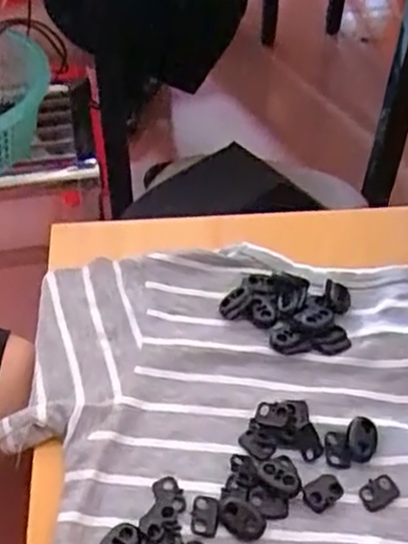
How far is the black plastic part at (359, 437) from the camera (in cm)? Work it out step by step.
Edge pixels: (361, 416), (361, 463)
Actual size ≈ 2.3 cm
Apparent size = 463 − 416 = 47 px
Focal length ≈ 700 px
Distance = focal length × actual size / apparent size = 700 × 2.3 / 47 = 34.3 cm
